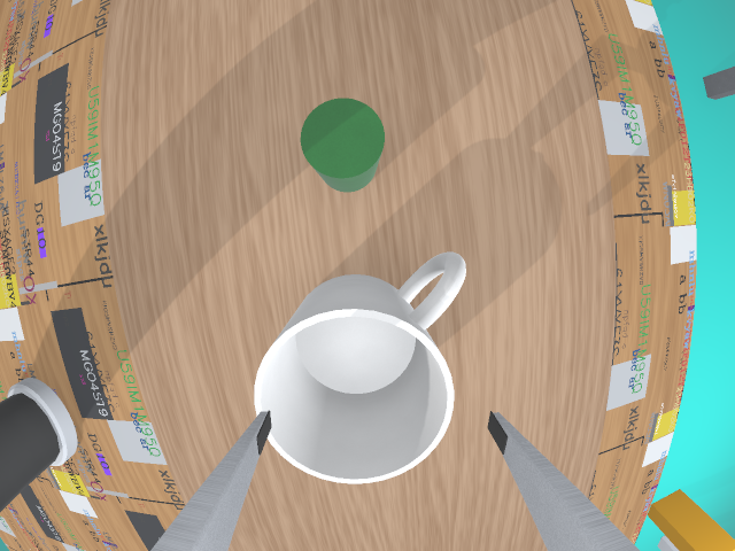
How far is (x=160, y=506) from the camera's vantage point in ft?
0.856

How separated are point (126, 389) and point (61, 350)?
0.077 meters

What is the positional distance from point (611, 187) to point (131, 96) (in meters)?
0.362

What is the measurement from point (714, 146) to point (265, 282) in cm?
203.3

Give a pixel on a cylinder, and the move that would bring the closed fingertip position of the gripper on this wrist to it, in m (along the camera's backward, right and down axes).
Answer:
(343,142), offset (-0.012, -0.016, -0.116)

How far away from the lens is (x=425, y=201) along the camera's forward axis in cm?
22.7

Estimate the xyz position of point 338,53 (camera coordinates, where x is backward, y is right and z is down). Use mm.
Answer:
(-212, -19, -146)

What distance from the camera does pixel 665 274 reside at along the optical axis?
23.9 cm

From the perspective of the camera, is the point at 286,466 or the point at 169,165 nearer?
the point at 169,165

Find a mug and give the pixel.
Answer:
(361,377)

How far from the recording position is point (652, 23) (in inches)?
8.15

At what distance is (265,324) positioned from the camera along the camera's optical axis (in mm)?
236

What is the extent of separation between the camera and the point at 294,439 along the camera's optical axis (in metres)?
0.162

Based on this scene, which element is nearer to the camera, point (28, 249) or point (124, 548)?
point (28, 249)

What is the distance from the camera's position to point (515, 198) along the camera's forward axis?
0.228 metres

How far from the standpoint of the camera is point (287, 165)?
0.729ft

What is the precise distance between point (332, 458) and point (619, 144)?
0.289 m

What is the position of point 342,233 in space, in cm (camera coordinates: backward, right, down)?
(-22.9, -1.5, -2.6)
